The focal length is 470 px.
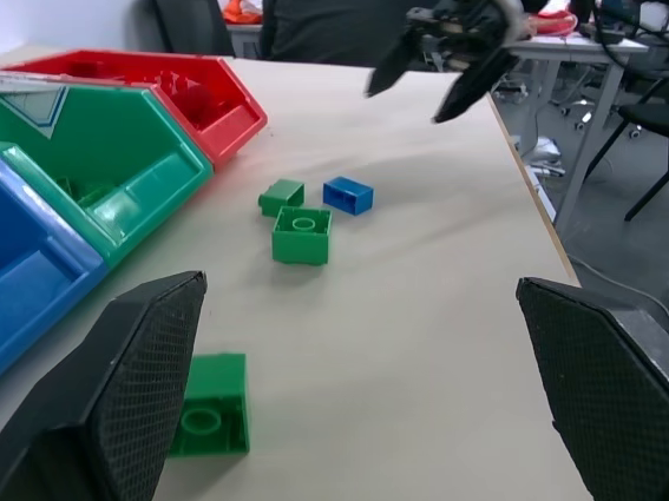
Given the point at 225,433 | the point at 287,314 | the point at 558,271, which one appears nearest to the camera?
the point at 225,433

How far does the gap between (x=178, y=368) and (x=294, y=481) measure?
9.5 centimetres

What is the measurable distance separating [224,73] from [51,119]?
148 millimetres

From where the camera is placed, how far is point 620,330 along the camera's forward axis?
7.1 cm

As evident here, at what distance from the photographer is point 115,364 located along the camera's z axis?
0.205 feet

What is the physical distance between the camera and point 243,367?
0.160 meters

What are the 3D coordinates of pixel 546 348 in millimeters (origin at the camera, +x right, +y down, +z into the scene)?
(42, 20, 92)

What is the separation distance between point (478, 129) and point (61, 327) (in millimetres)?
450

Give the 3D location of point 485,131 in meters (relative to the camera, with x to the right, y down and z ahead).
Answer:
(0.164, -0.130, 0.510)

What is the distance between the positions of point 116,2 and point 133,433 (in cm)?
109.1

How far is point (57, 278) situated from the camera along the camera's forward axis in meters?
0.194

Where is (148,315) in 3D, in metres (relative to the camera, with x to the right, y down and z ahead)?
(-0.030, 0.010, 0.073)

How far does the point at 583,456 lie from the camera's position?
0.251 feet

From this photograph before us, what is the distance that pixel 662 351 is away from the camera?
2.61 inches

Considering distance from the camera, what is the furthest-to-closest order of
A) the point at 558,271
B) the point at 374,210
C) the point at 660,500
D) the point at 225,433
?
the point at 374,210
the point at 558,271
the point at 225,433
the point at 660,500

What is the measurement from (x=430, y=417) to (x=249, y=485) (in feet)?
0.239

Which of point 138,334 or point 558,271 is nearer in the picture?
point 138,334

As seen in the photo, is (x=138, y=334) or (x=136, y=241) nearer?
(x=138, y=334)

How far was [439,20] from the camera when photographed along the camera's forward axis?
36.8cm

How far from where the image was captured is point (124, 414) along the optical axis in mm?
63

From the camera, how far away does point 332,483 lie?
15.7cm

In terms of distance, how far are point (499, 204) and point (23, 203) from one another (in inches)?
11.92

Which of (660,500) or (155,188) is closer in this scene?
(660,500)
